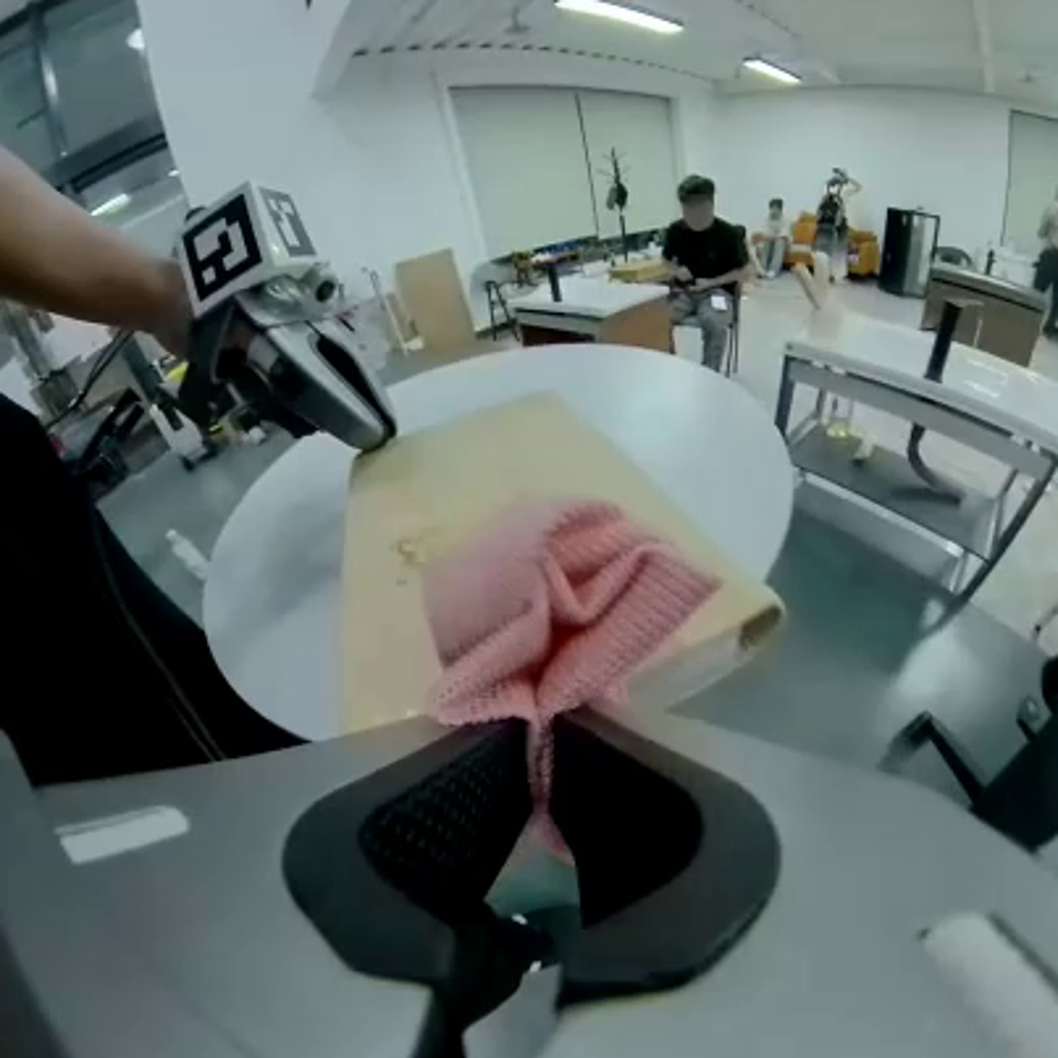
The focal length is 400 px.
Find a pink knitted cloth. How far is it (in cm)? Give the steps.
Position in the image: (557, 597)
Opposite edges: (444, 559), (623, 693)
Span in pixels = sqrt((623 - 444)**2 + (693 - 559)**2) = 224 px
True span ~ 6.1 cm
Depth = focal length * true span / span in pixels = 400 * 6.1 / 224 = 10.9 cm
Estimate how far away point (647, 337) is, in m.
1.625
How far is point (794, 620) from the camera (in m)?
0.888
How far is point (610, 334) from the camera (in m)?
1.480
